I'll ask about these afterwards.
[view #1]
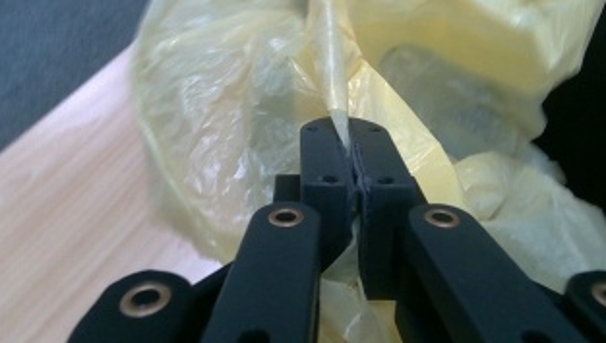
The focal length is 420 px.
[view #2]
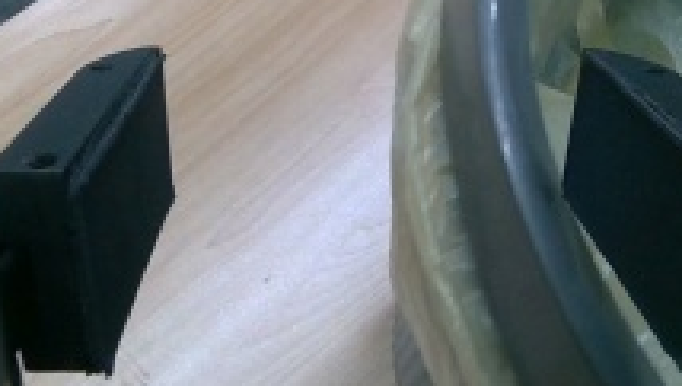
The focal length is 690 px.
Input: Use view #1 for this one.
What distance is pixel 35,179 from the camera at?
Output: 16.8 in
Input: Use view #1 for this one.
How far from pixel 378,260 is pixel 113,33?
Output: 56.7 in
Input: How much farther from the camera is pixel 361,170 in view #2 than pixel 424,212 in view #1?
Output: 13.6 in
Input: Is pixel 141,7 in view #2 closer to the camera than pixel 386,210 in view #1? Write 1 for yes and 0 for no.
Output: 0
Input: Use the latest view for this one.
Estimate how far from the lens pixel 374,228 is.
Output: 16.2 in
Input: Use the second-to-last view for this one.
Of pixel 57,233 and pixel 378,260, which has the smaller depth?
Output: pixel 378,260
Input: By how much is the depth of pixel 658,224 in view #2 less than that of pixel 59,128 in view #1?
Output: 14.2 in
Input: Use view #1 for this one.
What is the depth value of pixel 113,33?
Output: 51.8 in
